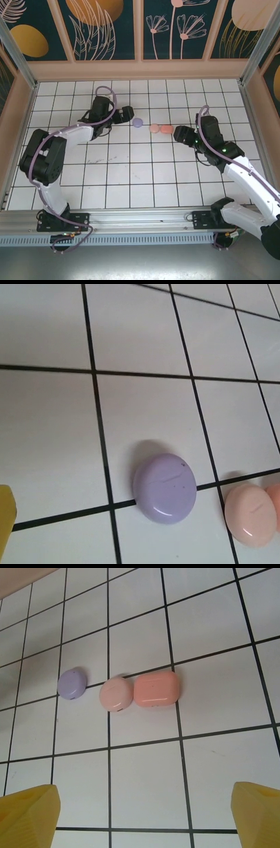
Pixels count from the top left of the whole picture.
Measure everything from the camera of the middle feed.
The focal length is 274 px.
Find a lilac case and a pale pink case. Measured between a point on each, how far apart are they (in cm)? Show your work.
Lilac case: pixel (164, 486), depth ≈ 19.0 cm
Pale pink case: pixel (250, 512), depth ≈ 21.7 cm
Gap across the image ≈ 7.7 cm
Depth gap = 21.7 − 19.0 = 2.7 cm
Total distance = √(gap across the image² + depth gap²) = √(7.7² + 2.7²) = 8.2 cm
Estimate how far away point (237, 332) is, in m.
0.331
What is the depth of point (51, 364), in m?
0.198
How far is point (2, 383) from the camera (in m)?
0.177
